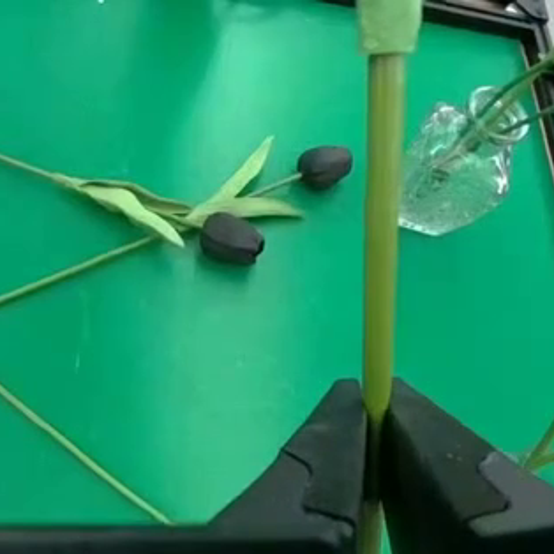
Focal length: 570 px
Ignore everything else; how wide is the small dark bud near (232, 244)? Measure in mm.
45 millimeters
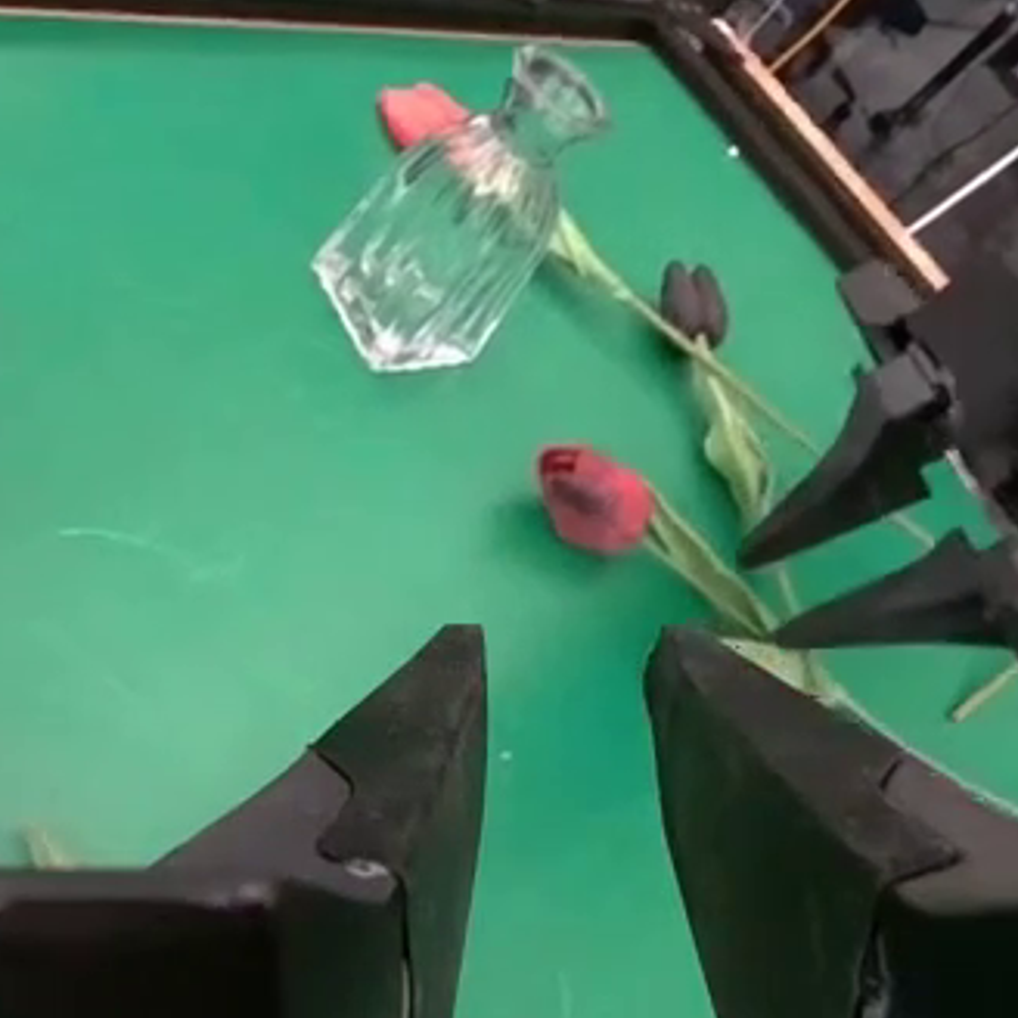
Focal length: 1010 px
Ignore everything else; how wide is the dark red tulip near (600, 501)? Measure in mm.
42 millimeters
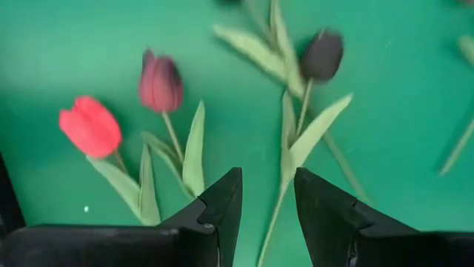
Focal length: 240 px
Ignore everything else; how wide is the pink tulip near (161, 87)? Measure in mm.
29 millimeters
